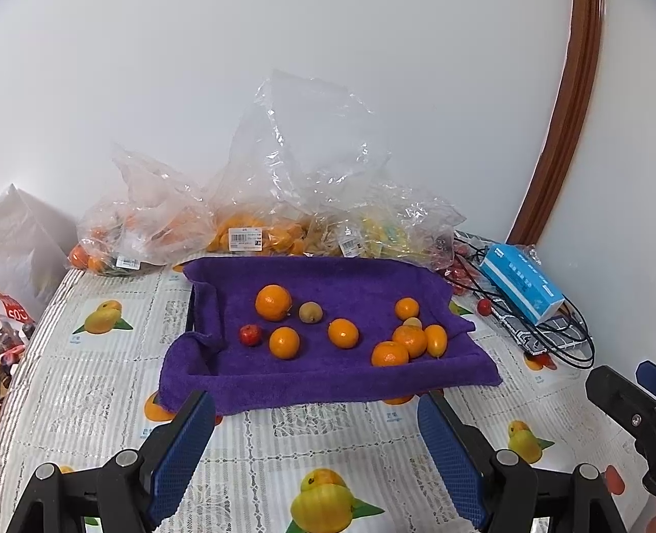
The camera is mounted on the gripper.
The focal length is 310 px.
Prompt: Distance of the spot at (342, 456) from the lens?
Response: The spot at (342, 456) sits about 9.6 in away.

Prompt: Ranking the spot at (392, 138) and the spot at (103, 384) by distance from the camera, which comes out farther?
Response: The more distant is the spot at (392, 138).

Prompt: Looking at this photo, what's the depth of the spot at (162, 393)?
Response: The spot at (162, 393) sits about 9.8 in away.

